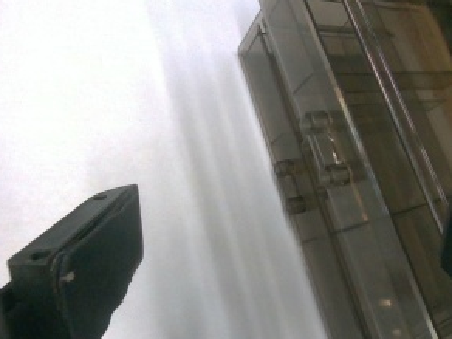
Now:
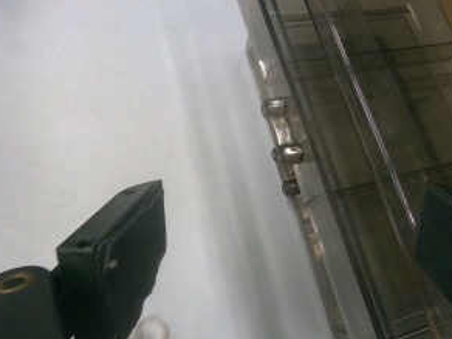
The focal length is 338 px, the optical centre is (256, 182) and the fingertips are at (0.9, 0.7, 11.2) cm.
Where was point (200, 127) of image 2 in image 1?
[191, 133]
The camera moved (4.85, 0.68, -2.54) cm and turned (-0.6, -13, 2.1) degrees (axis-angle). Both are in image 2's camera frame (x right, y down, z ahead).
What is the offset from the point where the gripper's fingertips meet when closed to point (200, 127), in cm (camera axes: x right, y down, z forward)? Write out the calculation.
Same point in image 1: (191, 133)
Lens distortion: small
With the camera's turn undone = (191, 133) rotated by (0.6, 13, -2.1) degrees = (267, 131)
Shift in x = 267 - 200 = 67 px
Pixels from centre = 267 - 256 = 11 px
Depth = (focal length * move right - pixels from centre * move ahead) / shift = (338 * 4.85 - 11 * (-2.54)) / 67 = (1639.3 - (-27.94)) / 67 = 1667.24 / 67 = 24.9 cm
Right of the camera = (x - centre x) * depth / focal length = (200 - 256) * 24.9 / 338 = -4.1 cm
Down from the camera = (y - centre y) * depth / focal length = (127 - 182) * 24.9 / 338 = -4.1 cm
Offset = (right, down, depth) - fingertips = (-4.1, -4.1, 24.9) - (0.9, 0.7, 11.2) = (-5.0, -4.8, 13.7) cm
If I closed now, would that point be between the fingertips? no
